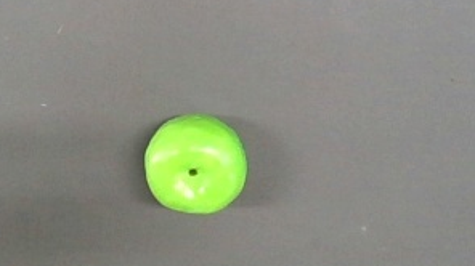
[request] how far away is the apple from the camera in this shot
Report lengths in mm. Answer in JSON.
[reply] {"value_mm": 460}
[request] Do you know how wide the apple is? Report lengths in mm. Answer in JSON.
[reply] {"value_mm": 76}
